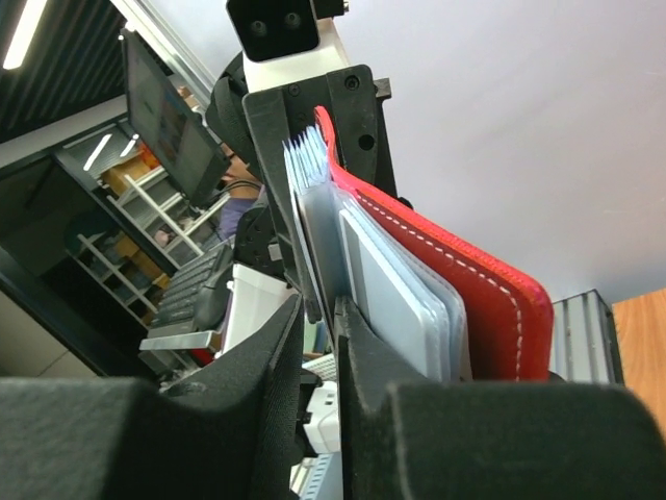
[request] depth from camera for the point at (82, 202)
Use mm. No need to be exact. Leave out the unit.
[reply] 4275
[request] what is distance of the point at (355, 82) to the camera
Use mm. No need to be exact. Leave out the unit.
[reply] 220
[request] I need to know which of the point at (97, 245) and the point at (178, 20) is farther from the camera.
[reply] point at (97, 245)
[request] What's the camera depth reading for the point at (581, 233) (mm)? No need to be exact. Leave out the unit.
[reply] 619
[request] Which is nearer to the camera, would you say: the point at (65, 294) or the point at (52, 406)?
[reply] point at (52, 406)
